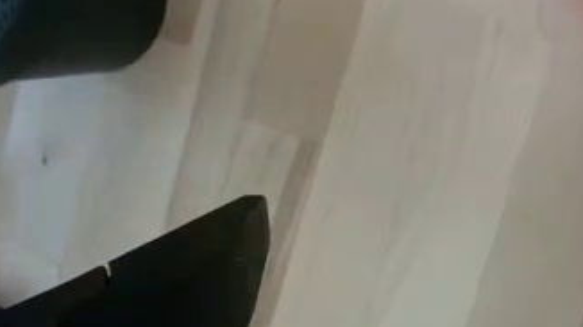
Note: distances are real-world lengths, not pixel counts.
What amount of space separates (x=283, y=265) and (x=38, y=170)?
0.561 feet

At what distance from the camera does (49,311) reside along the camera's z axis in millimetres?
71

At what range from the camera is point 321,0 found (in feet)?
0.95

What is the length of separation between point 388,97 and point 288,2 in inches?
2.90

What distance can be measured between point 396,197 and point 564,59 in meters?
0.10

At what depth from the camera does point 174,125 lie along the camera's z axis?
1.082 ft

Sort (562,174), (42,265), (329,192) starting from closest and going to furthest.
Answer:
(562,174) → (329,192) → (42,265)

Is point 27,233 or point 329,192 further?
point 27,233

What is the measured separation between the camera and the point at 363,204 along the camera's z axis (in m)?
0.28

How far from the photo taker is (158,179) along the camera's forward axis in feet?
1.10

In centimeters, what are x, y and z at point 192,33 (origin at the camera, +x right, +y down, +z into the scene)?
(-5.2, -7.1, 32.4)

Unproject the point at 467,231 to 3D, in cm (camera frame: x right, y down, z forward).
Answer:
(8.1, 3.1, 25.8)

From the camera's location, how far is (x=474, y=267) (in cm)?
25.7

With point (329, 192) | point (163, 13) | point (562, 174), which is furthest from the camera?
point (163, 13)

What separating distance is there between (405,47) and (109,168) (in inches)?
7.21

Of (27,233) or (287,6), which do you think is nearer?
(287,6)

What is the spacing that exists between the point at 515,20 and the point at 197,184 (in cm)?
18.4

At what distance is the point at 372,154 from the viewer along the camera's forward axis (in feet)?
0.91

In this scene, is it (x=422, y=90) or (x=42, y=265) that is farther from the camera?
(x=42, y=265)

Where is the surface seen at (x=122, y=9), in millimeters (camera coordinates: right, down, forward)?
(-82, -77, 300)

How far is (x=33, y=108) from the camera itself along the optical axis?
37.9 centimetres

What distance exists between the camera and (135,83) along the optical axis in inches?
13.45
